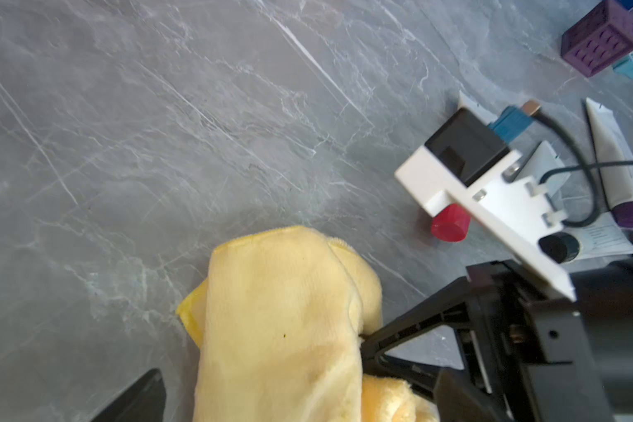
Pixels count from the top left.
What lateral offset do the fingertips have to make up to be aligned with the cloth seen at (280, 348)? (in centimetres) Answer in a sentence.
Laterally, the cloth seen at (280, 348) lies away from the gripper tips by 1.3 centimeters left.
Along the line the hand is pointing, how far ahead of the fingertips does the cloth seen at (280, 348) lie? (in centimetres) Answer in a sentence.
Counting only the direction the gripper points, the cloth seen at (280, 348) is ahead of the jaw tips by 4.2 centimeters.
